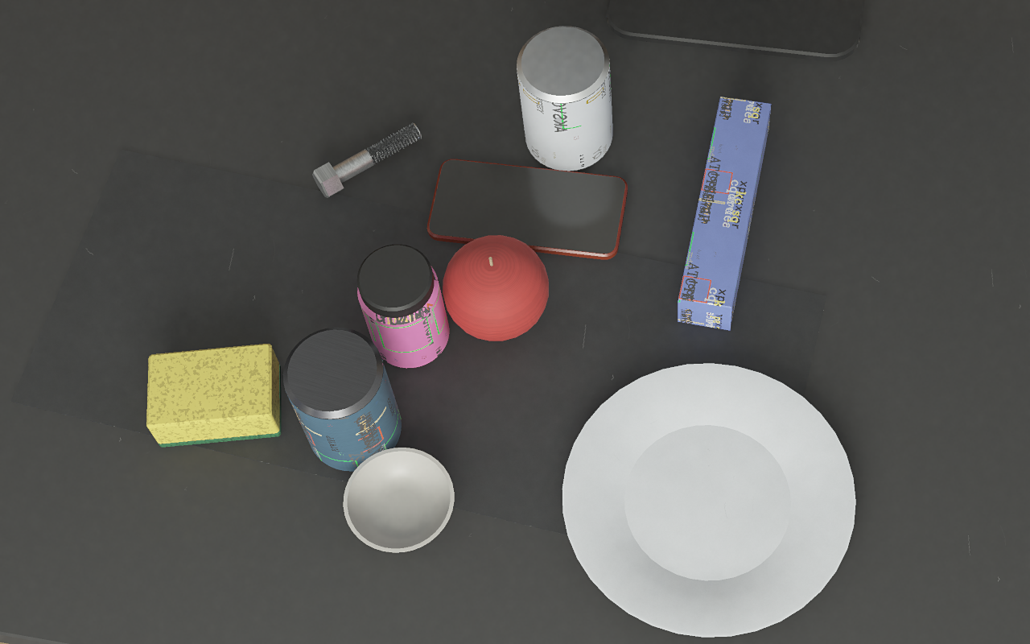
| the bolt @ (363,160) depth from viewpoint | 1.5 m |
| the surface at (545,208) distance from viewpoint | 1.4 m |
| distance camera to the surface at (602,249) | 1.4 m |
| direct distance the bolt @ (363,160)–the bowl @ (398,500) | 0.3 m |
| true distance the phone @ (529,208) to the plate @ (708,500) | 0.3 m |
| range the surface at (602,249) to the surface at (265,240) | 0.3 m |
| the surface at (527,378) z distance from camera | 1.4 m |
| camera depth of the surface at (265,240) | 1.5 m |
